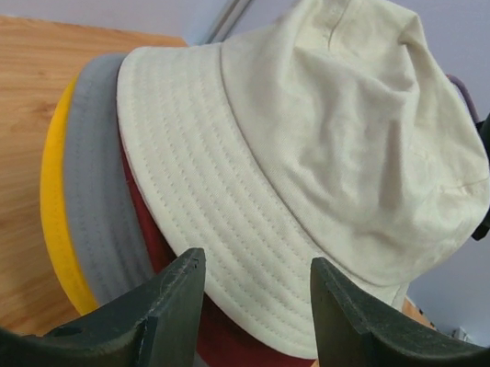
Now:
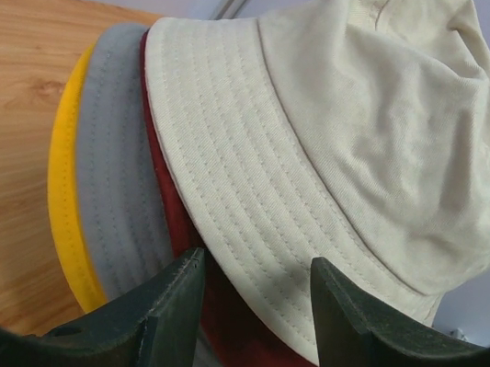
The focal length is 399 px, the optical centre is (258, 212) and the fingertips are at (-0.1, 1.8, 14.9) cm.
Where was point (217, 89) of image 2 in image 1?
[179, 111]
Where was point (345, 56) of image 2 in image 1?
[292, 76]
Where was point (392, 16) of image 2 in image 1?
[343, 34]
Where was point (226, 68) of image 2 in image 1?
[188, 92]
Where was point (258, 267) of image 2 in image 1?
[218, 264]
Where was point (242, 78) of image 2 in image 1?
[202, 100]
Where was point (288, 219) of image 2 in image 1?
[243, 222]
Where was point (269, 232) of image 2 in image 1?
[226, 234]
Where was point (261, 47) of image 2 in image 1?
[220, 71]
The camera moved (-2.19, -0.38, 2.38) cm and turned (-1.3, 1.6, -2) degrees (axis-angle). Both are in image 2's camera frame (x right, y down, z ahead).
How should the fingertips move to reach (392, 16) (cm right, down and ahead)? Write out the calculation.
In image 1: (343, 34)
Lens distortion: small
With the camera's turn undone = (343, 34) rotated by (1.3, -1.6, 2) degrees = (339, 27)
Parallax in x = 339 − 392 = -53 px
Pixels from centre = 339 − 258 = 81 px
Depth = (focal length × move right − pixels from centre × move ahead) / parallax = (399 × (-2.19) − 81 × 2.38) / (-53) = (-873.81 − 192.78) / (-53) = -1066.59 / (-53) = 20.1 cm
Right of the camera ≈ 6.8 cm
Down from the camera ≈ -10.1 cm
Offset = (right, down, depth) − fingertips = (6.8, -10.1, 20.1) − (-0.1, 1.8, 14.9) = (6.9, -11.9, 5.2) cm
If I closed now, would that point be between the fingertips? no
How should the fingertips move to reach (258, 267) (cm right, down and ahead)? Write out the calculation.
In image 1: (218, 264)
Lens distortion: small
With the camera's turn undone = (218, 264) rotated by (1.3, -1.6, 2) degrees = (205, 253)
Parallax in x = 205 − 258 = -53 px
Pixels from centre = 205 − 258 = -53 px
Depth = (focal length × move right − pixels from centre × move ahead) / parallax = (399 × (-2.19) − (-53) × 2.38) / (-53) = (-873.81 − (-126.14)) / (-53) = -747.67 / (-53) = 14.1 cm
Right of the camera = (x − centre x) × depth / focal length = (258 − 258) × 14.1 / 399 = 0.0 cm
Down from the camera = (y − centre y) × depth / focal length = (267 − 212) × 14.1 / 399 = 1.9 cm
Offset = (right, down, depth) − fingertips = (0.0, 1.9, 14.1) − (-0.1, 1.8, 14.9) = (0.1, 0.1, -0.8) cm
If I closed now, would that point be between the fingertips? yes
